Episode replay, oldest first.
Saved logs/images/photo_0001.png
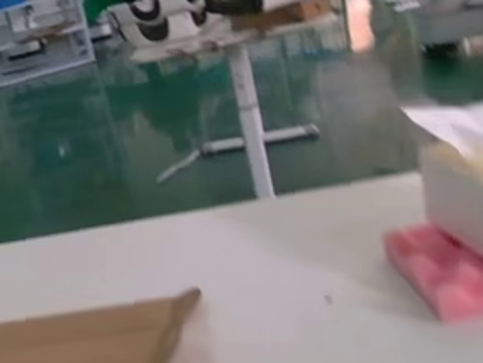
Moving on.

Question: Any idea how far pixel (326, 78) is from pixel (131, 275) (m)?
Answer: Roughly 3.21 m

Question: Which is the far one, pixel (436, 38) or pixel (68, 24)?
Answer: Pixel (68, 24)

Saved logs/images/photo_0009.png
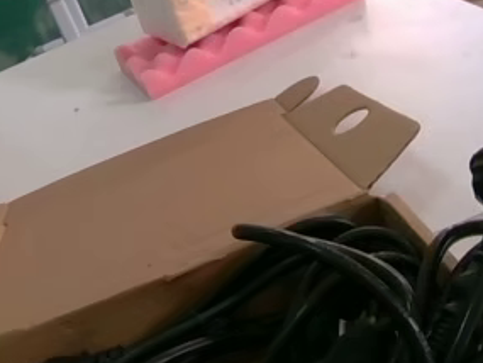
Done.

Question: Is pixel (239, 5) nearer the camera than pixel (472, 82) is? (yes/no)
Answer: No

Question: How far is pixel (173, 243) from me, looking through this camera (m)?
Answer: Roughly 0.38 m

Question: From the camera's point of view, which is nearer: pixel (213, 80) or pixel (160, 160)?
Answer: Pixel (160, 160)

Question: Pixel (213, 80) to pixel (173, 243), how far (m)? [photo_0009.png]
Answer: Roughly 0.26 m

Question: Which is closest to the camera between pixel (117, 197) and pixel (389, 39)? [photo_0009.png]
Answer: Pixel (117, 197)

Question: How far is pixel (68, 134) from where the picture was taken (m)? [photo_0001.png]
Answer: Roughly 3.91 m

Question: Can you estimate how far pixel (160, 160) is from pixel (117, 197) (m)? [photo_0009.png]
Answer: Roughly 0.05 m

